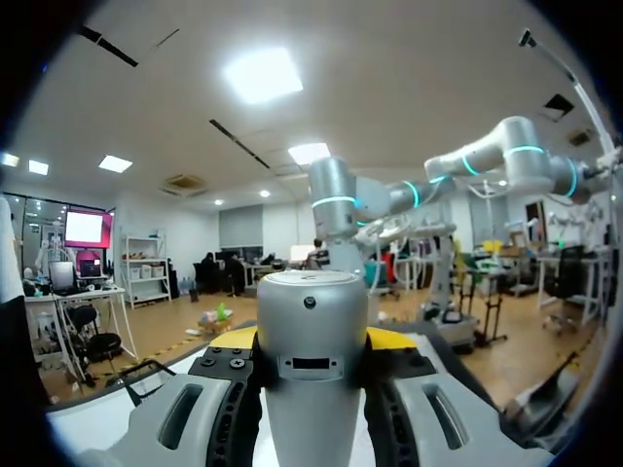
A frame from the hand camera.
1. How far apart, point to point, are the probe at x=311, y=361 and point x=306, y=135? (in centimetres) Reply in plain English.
approx 297 centimetres
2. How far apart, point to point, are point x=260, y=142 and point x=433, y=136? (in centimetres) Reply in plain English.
approx 260 centimetres
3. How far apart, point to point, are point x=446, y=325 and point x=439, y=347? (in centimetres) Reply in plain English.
approx 144 centimetres
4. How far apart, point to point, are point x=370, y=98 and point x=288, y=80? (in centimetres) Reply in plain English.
approx 93 centimetres
